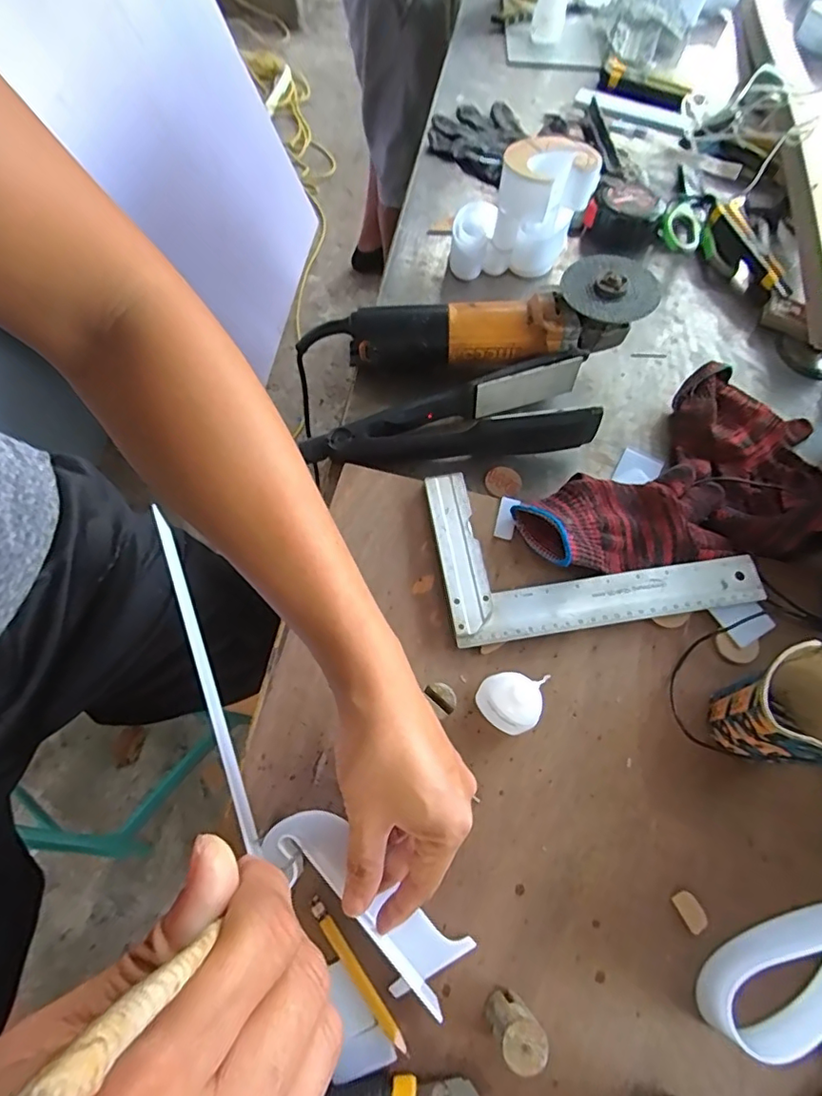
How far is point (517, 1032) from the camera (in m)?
0.30
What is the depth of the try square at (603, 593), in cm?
46.7
